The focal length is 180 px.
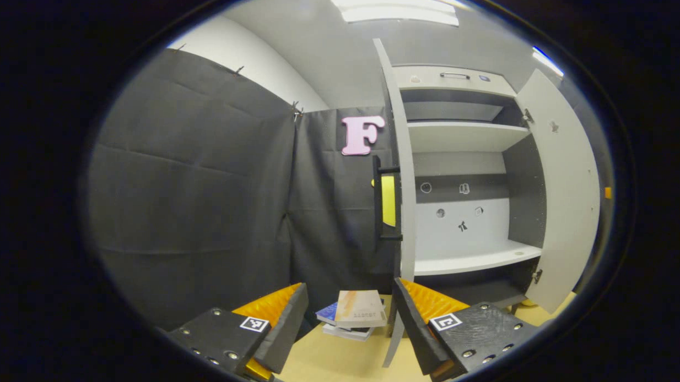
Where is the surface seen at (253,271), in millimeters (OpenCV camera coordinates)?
(-439, 456, 725)

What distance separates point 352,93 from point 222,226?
2925 millimetres

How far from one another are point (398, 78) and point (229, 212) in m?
0.91

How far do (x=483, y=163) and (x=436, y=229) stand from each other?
38.4cm

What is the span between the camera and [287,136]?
44.69 inches

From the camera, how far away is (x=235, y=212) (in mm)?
710

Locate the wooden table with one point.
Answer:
[333,363]

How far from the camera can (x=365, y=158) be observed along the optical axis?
1046mm

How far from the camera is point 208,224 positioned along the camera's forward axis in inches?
22.44

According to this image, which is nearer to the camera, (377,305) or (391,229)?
(377,305)

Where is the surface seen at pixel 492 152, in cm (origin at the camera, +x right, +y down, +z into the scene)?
(66.2, -20.0, 53.4)

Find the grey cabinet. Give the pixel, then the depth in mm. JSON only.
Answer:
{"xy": [465, 132], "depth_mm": 437}

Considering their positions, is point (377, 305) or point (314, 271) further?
point (314, 271)

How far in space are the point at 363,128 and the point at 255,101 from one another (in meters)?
0.73

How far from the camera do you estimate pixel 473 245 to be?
0.53 m

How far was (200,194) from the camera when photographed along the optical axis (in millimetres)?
553

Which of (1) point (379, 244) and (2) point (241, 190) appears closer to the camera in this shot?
(2) point (241, 190)

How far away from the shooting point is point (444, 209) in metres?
0.59

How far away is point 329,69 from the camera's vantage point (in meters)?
2.01
